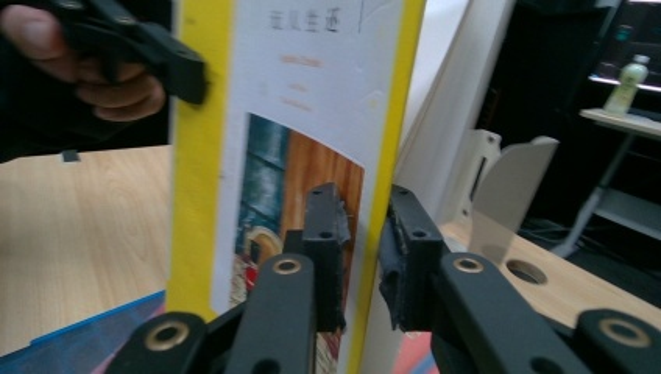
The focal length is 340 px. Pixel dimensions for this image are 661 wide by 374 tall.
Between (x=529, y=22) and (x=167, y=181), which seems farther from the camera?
(x=529, y=22)

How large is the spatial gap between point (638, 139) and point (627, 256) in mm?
638

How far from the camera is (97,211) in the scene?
406 millimetres

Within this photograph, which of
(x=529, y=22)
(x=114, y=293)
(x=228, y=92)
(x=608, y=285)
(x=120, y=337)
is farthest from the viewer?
(x=529, y=22)

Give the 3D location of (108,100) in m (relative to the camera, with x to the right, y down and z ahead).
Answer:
(-0.148, -0.058, 0.225)

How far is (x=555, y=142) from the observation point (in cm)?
34.8

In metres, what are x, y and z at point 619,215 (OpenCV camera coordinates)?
(1.409, 0.140, 1.635)

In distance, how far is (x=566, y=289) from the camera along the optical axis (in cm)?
41.3

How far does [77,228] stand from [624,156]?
2.06 meters

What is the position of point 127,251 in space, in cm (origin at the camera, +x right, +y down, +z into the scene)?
(-21.2, 6.8, 35.2)

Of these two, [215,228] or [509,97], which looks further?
[509,97]

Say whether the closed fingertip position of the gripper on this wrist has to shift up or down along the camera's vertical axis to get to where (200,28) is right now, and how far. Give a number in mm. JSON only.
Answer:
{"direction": "up", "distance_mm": 85}

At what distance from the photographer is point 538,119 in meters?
1.69

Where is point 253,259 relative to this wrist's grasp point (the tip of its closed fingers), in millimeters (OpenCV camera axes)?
(-45, 28, 49)

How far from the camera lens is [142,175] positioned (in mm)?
502

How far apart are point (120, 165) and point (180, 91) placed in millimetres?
429

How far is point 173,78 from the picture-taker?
0.540 feet

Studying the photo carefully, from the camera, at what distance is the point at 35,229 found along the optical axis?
1.178ft

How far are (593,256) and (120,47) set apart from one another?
2222 mm

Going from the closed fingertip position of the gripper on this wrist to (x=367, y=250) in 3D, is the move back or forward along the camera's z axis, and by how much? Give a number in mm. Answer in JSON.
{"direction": "back", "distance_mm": 23}

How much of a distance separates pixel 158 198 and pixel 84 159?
17.2cm

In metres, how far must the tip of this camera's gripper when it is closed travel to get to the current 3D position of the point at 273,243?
0.05

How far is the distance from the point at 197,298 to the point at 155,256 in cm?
18.5

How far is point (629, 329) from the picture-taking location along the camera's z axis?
5.3 centimetres

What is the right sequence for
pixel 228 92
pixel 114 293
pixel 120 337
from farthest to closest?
pixel 114 293, pixel 120 337, pixel 228 92

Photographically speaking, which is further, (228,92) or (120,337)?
(120,337)

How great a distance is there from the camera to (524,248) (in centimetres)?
48.4
